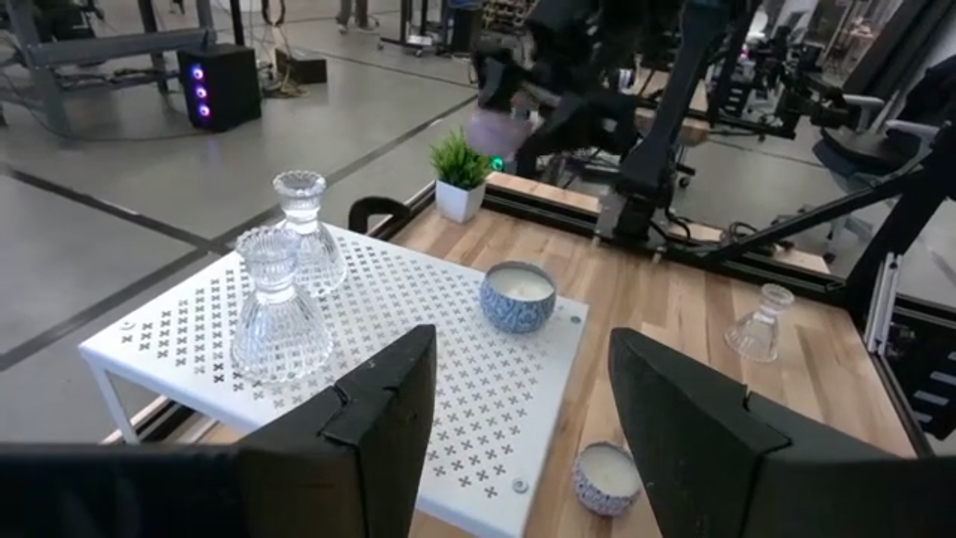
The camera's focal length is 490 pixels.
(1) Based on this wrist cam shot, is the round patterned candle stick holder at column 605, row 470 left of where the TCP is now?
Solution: no
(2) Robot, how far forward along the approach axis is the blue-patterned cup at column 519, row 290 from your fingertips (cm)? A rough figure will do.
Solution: 27 cm ahead.
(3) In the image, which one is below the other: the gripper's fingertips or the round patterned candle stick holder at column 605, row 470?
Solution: In the image, the round patterned candle stick holder at column 605, row 470 is below the gripper's fingertips.
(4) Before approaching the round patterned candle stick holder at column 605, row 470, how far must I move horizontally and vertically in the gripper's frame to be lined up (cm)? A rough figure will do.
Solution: You'd move 10 cm to the right and 27 cm down.
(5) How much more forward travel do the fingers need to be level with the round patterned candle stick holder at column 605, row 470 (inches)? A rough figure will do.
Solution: Looks like 10 in.
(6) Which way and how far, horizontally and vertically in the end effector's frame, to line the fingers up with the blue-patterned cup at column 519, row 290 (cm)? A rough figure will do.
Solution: The alignment correction needed for the blue-patterned cup at column 519, row 290 in the end effector's frame is 2 cm to the right and 9 cm down.
